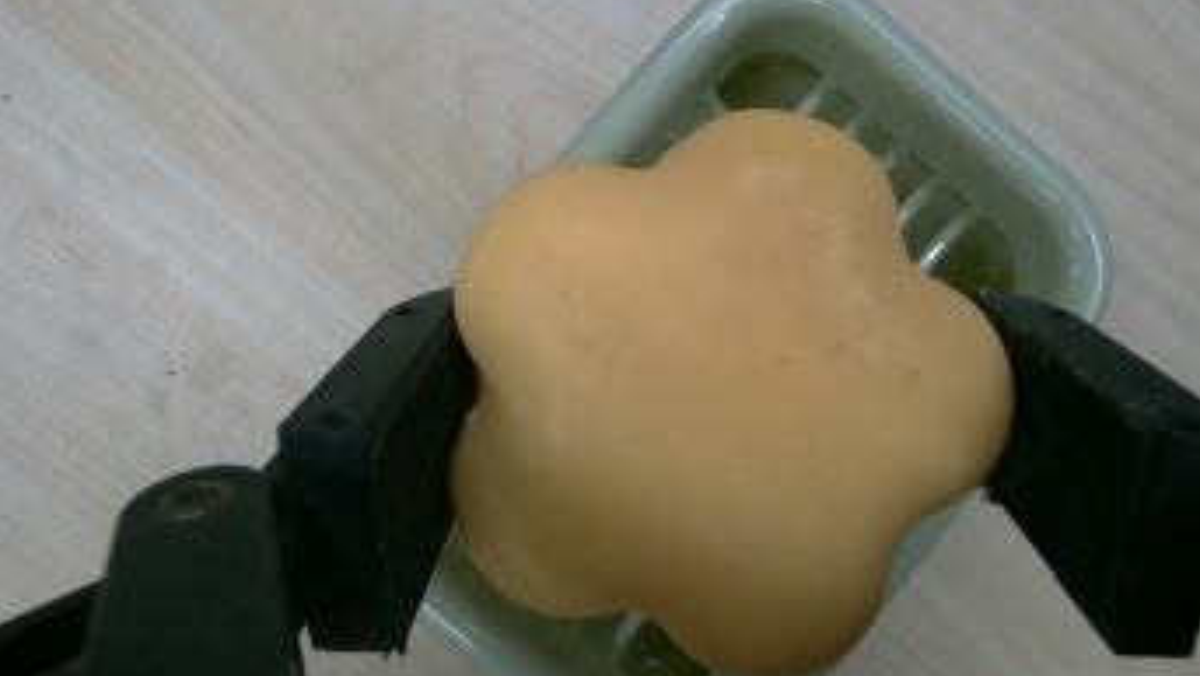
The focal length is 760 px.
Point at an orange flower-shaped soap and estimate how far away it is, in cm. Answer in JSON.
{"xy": [743, 387], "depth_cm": 7.6}
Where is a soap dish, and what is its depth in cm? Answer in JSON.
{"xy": [785, 43], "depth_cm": 13.3}
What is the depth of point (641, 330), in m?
0.076
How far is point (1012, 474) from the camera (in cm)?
8.6
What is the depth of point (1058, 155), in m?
0.160
